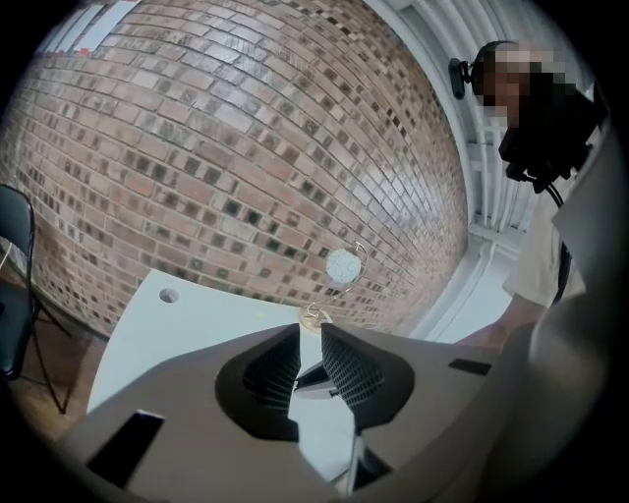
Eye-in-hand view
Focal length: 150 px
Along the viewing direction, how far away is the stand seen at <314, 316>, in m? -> 0.640 meters
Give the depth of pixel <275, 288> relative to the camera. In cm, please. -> 63.1 centimeters
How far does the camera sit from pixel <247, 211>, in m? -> 0.460 meters
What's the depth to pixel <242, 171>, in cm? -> 40.4 centimeters
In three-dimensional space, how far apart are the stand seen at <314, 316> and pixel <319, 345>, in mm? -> 135 millimeters
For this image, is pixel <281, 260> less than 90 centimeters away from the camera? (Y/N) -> Y
